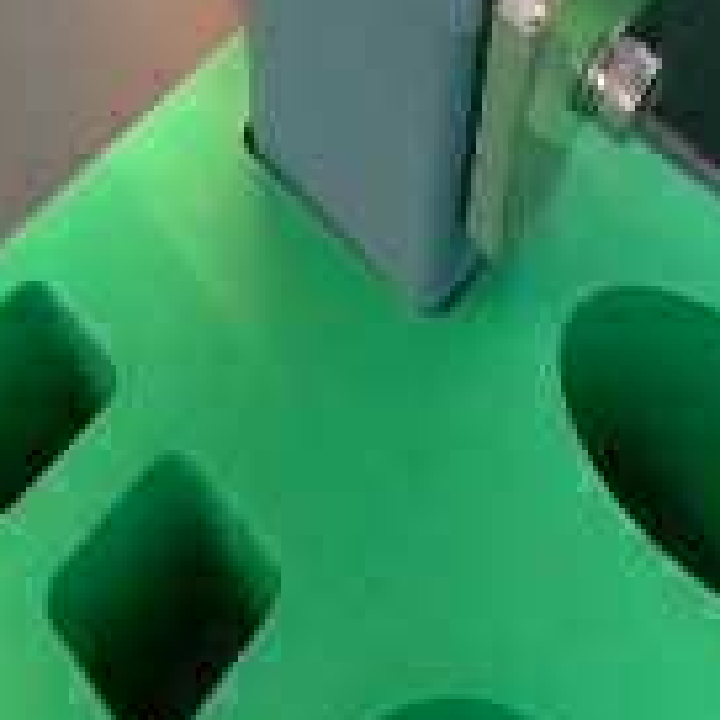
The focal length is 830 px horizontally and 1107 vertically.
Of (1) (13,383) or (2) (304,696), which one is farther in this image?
(1) (13,383)

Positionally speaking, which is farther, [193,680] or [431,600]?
[193,680]

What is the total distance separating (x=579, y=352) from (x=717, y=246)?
0.030 meters

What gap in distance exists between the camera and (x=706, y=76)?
0.736ft

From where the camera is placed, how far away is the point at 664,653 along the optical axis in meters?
0.126

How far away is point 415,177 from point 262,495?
0.145 feet

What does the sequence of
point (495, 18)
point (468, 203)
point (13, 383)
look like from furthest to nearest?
1. point (13, 383)
2. point (468, 203)
3. point (495, 18)

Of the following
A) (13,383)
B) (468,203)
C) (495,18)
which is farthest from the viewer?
(13,383)

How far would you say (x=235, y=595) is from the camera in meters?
0.154

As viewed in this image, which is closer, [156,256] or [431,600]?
[431,600]

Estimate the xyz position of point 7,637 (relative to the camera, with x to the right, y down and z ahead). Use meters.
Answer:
(-0.051, 0.030, 0.121)

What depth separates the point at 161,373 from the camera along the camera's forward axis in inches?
5.51

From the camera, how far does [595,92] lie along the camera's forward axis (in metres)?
0.105

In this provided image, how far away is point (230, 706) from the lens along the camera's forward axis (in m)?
0.119

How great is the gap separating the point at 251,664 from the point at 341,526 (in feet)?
0.066

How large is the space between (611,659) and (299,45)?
0.280 feet

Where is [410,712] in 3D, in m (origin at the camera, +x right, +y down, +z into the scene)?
(0.007, 0.037, 0.121)

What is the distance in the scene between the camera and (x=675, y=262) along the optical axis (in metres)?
0.156

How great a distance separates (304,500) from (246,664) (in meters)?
0.020

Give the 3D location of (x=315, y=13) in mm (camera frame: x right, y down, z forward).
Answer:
(-7, -41, 126)

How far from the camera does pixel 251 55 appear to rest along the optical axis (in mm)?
144

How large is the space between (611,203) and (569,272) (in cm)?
1.7

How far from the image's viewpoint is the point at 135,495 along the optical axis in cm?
13.3
